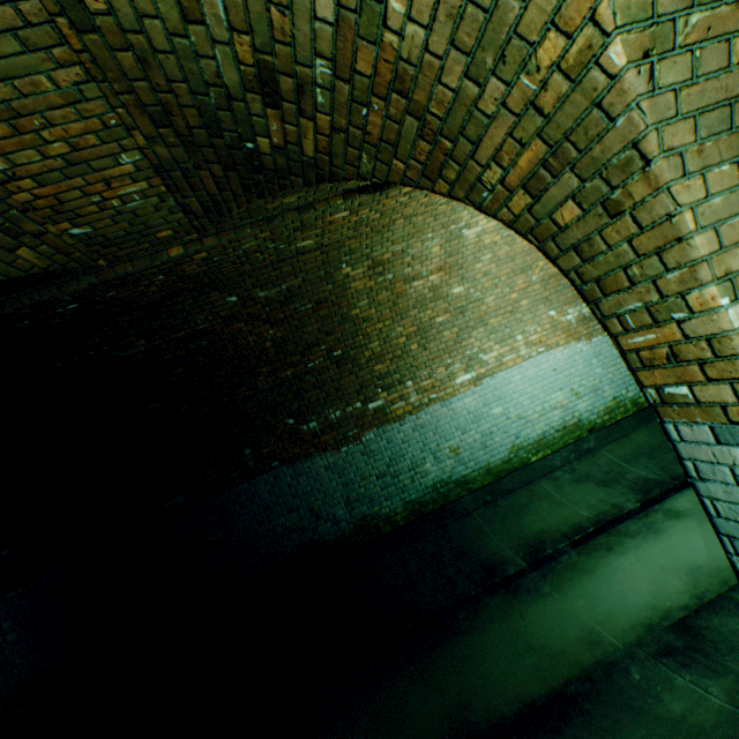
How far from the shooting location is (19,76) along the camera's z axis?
167 cm

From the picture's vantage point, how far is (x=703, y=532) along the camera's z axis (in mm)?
4195

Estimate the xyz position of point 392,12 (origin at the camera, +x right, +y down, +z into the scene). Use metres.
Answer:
(0.08, -1.33, 1.37)

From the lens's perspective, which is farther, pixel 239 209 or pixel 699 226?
pixel 239 209

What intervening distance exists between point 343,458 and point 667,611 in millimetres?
4169

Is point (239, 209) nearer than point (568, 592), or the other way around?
point (239, 209)

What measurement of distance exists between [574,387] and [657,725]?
16.6ft

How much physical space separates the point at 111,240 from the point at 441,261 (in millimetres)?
4257

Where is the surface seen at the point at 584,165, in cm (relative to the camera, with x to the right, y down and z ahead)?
(83, -79, 142)

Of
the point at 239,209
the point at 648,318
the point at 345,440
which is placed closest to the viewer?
the point at 648,318

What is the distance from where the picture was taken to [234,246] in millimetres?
3605

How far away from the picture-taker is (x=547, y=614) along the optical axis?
395cm

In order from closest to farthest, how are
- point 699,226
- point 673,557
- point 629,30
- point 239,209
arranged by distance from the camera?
point 629,30
point 699,226
point 239,209
point 673,557

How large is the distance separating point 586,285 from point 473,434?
16.0 ft

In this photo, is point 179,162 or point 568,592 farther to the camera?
point 568,592

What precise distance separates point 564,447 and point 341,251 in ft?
16.6

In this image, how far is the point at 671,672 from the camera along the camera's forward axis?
2.75 meters

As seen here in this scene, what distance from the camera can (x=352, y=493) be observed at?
5.96 meters

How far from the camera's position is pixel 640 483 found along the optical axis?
5465mm

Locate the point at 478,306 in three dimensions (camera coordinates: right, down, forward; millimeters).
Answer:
(1877, -1082, 6355)

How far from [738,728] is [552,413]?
186 inches

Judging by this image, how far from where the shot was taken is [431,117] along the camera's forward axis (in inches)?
67.2

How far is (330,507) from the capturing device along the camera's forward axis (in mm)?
5895
